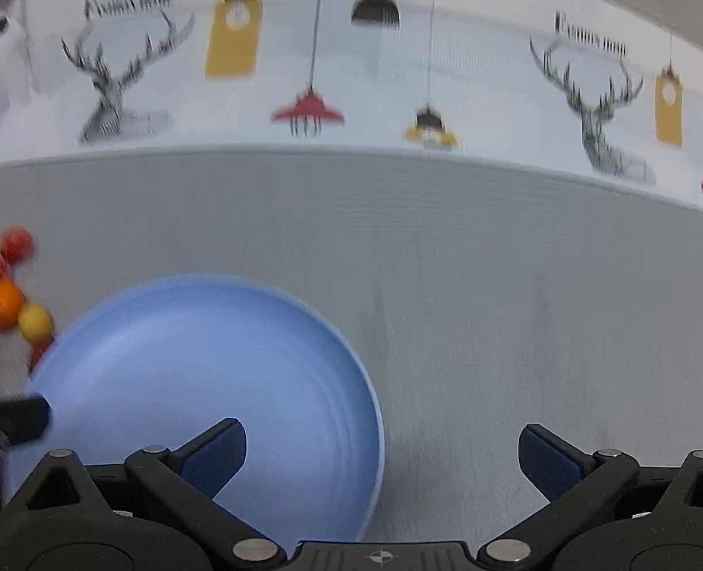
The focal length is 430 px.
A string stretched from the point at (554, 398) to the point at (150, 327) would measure 253 mm.
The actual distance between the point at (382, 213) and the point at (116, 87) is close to 404 mm.
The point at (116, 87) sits 459 mm from the camera.
